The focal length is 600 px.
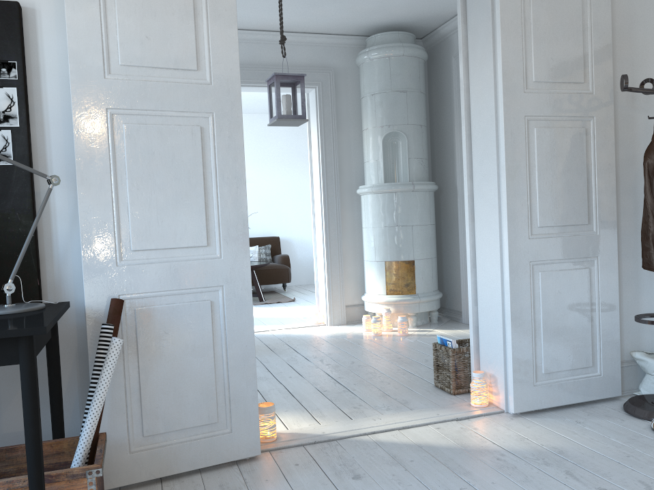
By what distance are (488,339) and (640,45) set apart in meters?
1.80

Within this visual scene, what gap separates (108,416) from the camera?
2330mm

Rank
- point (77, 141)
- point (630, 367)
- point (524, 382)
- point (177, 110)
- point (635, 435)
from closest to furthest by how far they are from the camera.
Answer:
point (77, 141)
point (177, 110)
point (635, 435)
point (524, 382)
point (630, 367)

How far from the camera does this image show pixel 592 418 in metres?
2.92

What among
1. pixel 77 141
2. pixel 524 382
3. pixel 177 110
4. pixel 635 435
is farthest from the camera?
pixel 524 382

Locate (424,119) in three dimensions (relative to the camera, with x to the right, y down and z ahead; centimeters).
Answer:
(92, -118, 569)

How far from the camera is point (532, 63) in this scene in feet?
9.79

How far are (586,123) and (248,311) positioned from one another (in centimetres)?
196

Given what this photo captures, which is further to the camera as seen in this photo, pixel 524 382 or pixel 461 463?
pixel 524 382

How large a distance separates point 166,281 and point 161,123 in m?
0.63

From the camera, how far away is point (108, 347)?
219 centimetres

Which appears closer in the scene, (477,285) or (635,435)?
(635,435)

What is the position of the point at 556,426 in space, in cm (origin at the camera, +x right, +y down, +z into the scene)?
(108, 86, 283)

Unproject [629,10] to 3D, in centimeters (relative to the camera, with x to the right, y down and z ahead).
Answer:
(162, -126, 325)

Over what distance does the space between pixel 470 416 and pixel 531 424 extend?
30 centimetres

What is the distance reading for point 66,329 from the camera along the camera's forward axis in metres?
2.44

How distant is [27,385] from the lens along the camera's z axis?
1.72 m

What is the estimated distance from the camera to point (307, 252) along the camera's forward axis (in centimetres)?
1002

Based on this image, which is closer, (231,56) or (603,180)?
(231,56)

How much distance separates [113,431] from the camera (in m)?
2.34

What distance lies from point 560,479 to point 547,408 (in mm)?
867

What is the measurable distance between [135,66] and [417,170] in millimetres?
3602

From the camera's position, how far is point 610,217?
3136 mm
